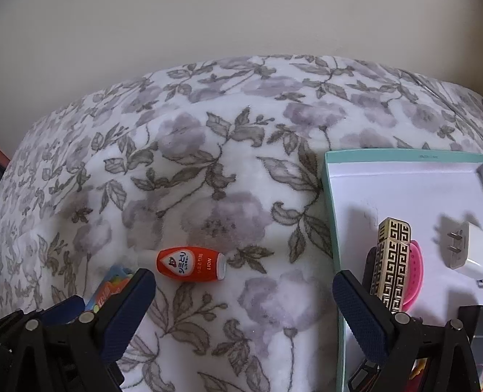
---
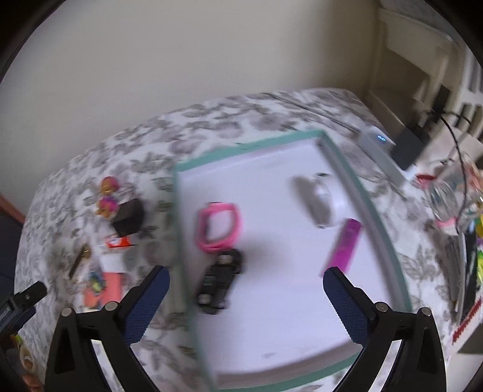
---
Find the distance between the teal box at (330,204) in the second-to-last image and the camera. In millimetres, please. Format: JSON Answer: {"value_mm": 150}
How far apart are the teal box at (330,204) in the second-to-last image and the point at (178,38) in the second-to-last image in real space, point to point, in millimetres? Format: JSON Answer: {"value_mm": 367}
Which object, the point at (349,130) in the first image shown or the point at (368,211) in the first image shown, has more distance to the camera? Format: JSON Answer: {"value": "point at (349,130) in the first image shown"}
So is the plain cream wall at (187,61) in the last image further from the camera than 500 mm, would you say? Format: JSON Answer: {"value": false}
